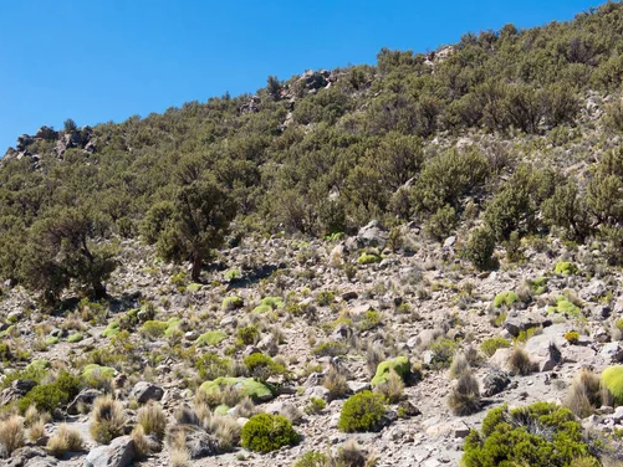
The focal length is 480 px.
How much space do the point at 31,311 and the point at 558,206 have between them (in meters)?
21.1

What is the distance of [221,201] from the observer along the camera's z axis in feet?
74.5

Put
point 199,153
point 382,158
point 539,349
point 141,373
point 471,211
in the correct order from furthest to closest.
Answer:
point 199,153
point 382,158
point 471,211
point 141,373
point 539,349

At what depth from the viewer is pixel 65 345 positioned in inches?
616

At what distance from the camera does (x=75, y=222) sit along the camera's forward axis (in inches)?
864

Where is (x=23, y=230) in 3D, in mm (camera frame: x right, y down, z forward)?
(-20706, -223, 33891)

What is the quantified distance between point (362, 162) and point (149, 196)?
710 inches

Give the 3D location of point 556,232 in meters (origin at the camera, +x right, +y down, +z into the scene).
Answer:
(8.46, -0.02, 16.53)

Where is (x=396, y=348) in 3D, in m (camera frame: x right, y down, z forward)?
(2.03, 2.77, 11.41)

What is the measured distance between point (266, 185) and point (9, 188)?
30.4 metres

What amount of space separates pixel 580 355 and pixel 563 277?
504 centimetres

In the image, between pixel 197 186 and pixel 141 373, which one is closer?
pixel 141 373

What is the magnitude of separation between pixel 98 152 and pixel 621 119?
178 feet

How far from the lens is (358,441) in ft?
24.9

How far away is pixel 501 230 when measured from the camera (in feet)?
57.6

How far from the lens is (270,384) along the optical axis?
34.0 ft

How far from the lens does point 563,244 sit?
15.7 m

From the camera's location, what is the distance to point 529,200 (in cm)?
1838

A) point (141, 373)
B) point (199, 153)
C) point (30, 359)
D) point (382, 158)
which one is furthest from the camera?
point (199, 153)

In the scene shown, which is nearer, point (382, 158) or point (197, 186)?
point (197, 186)

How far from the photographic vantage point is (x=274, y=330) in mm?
13883

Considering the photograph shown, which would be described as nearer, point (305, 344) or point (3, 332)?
point (305, 344)

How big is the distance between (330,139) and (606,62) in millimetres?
19644
